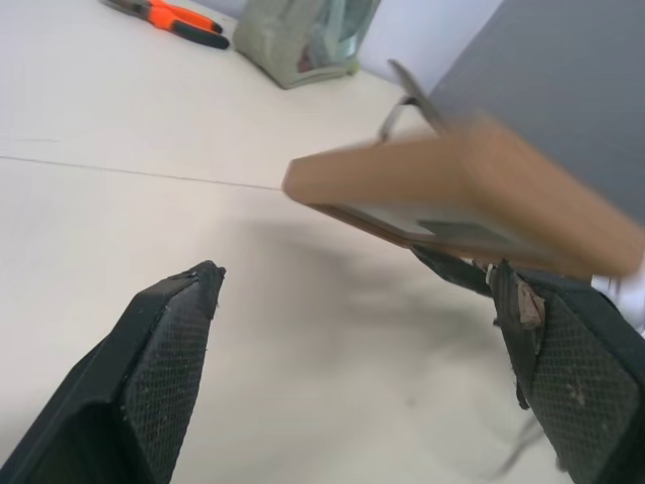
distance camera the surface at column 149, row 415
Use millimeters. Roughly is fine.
63 millimetres.
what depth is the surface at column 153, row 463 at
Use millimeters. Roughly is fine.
65 millimetres.
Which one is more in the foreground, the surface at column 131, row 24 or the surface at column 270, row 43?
The surface at column 131, row 24.
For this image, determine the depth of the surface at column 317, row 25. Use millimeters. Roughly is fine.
494 millimetres.
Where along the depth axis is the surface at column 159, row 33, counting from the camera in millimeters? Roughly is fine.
436 millimetres.
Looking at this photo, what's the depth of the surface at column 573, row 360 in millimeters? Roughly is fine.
69 millimetres.
